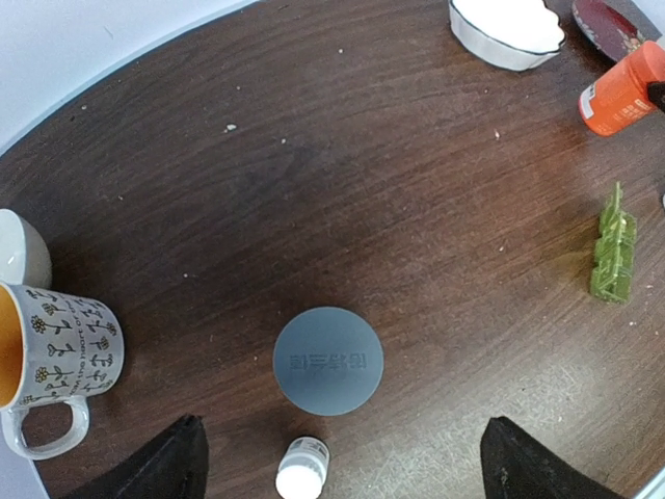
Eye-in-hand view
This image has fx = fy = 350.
Q1. If a vertical line is drawn on the image halfway between the patterned mug at (60, 340) and the orange bottle at (615, 101), is the patterned mug at (60, 340) to its left or right?
A1. Left

Q2. If a cursor moved straight across the picture from left to right, would it pass the patterned mug at (60, 340) before the orange bottle at (615, 101)?
A2. Yes

Q3. When a scanner sweeps this picture from top to bottom, does it reach the orange bottle at (615, 101) earlier than the patterned mug at (60, 340)?
A3. Yes

